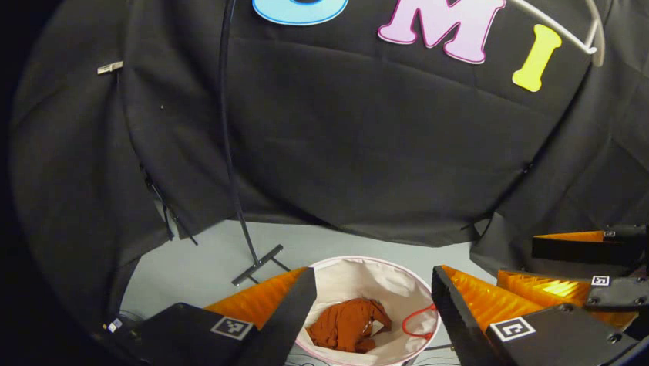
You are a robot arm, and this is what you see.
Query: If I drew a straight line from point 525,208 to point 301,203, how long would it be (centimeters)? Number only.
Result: 109.2
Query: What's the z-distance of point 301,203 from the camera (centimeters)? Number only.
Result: 117.4
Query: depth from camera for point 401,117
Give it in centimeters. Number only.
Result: 74.1
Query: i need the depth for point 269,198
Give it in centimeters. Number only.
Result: 120.1
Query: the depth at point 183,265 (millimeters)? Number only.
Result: 1043
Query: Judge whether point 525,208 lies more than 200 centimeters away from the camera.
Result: No.
